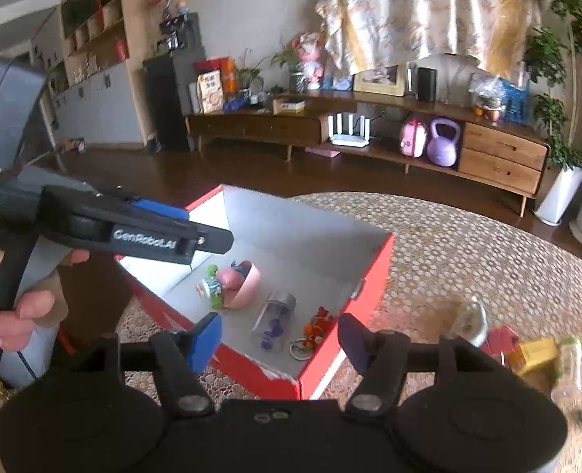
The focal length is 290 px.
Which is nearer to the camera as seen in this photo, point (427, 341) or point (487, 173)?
point (427, 341)

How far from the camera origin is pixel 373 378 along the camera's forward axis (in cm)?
6.6

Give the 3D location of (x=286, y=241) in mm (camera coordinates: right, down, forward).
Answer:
(-7, 7, 443)

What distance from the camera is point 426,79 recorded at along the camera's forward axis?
1.45 meters

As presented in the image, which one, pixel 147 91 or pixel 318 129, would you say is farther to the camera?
pixel 147 91

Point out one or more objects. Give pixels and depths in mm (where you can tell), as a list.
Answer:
- pink bowl (248,290): 381 mm
- yellow box (538,352)
- silver lid (284,300): 351 mm
- clear bottle (473,322)
- orange keyring toy (315,330)

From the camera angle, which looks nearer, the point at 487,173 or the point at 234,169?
the point at 487,173

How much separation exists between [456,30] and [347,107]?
87.5cm

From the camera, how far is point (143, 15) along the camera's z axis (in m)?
1.98

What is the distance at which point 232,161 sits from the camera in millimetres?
2122

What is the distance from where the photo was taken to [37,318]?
5.01 inches

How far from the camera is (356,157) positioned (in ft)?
6.57

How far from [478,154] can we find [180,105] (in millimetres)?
2184

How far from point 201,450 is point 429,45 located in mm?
1888

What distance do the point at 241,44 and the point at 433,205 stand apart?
2115 millimetres

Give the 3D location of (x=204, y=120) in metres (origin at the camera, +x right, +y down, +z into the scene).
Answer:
(-0.671, -0.922, 2.120)

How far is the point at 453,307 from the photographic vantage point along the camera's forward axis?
14.32 inches

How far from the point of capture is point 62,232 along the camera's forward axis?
10.3cm
